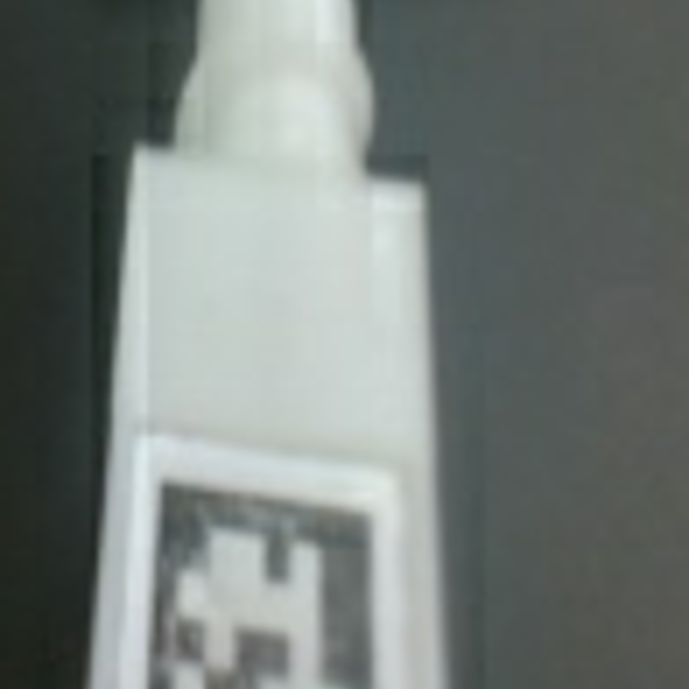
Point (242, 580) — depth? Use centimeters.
Maybe 10.0 centimeters.
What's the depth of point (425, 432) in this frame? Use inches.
Roughly 4.2 inches.
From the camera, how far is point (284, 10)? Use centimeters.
It's 13.1 centimeters away.
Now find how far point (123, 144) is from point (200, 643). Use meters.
Looks like 0.067 meters.
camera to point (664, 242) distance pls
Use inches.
Around 6.3 inches.
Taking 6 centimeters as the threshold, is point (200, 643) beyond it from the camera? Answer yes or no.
Yes
